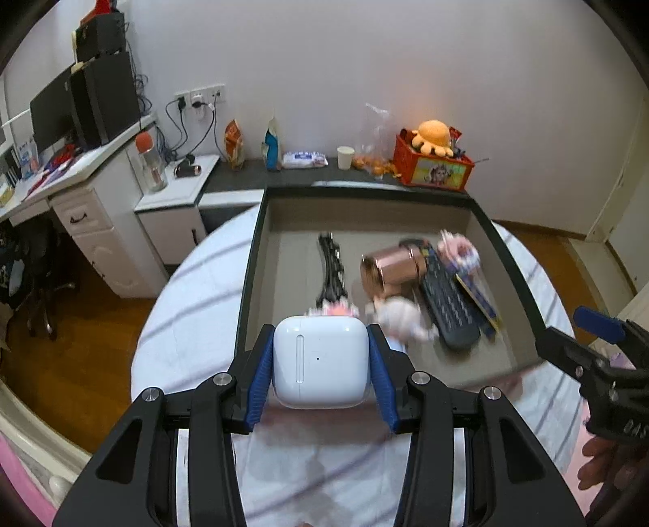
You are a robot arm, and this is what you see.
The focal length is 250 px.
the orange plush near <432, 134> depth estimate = 85 centimetres
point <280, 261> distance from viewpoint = 27 centimetres
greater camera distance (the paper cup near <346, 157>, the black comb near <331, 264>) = The paper cup
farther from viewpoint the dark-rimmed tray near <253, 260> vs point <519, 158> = Point <519, 158>
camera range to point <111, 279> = 89 centimetres
